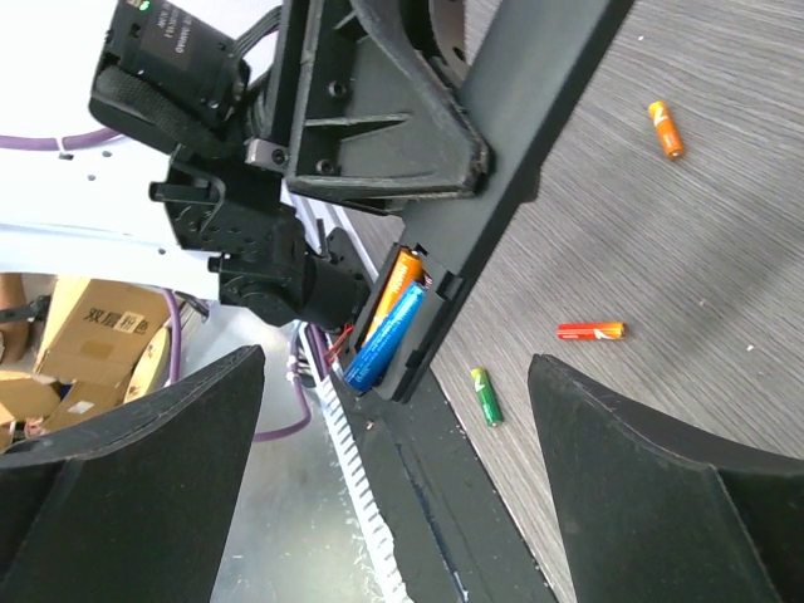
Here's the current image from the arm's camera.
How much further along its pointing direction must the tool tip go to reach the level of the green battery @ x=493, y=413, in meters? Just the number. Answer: 0.077
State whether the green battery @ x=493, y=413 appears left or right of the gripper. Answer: right
